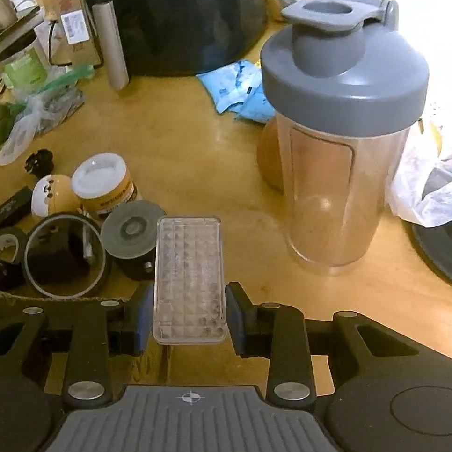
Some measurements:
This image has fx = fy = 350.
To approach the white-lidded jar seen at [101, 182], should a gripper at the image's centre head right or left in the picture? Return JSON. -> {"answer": "left"}
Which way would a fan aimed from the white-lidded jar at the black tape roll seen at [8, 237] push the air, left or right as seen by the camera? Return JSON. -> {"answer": "left"}
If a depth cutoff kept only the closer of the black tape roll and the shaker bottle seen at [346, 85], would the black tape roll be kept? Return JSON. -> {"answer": "no"}
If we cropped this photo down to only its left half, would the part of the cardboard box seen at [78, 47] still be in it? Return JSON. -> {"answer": "yes"}
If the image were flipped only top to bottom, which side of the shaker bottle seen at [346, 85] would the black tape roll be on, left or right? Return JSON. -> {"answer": "left"}
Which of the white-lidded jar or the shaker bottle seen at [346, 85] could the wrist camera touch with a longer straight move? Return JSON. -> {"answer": "the white-lidded jar"}
